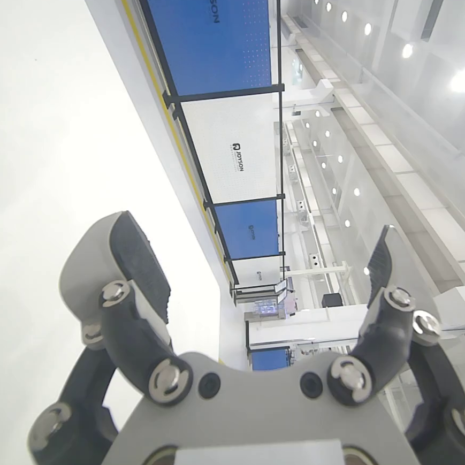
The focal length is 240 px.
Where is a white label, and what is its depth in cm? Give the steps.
Location: (296, 459)
Endpoints: (175, 460), (343, 460)
Size in the image = 343 - 175 = 168 px
Real size ≈ 3.2 cm
Distance from the camera = focal length × real size / size in the image = 240 × 3.2 / 168 = 4.6 cm
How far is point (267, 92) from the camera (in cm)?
219.3
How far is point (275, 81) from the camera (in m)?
2.144
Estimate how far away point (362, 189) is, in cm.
496.2
